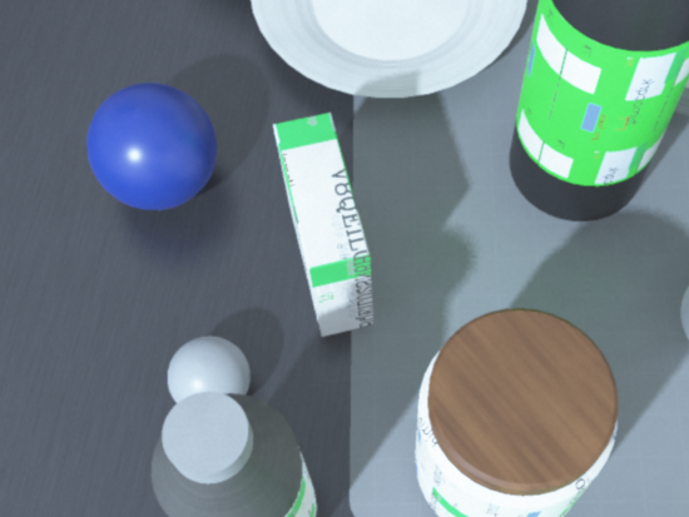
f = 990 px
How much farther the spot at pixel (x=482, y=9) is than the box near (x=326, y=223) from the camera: 142 mm.
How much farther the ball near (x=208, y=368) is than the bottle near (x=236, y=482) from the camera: 112 mm.
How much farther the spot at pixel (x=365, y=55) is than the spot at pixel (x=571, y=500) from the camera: 185 mm.
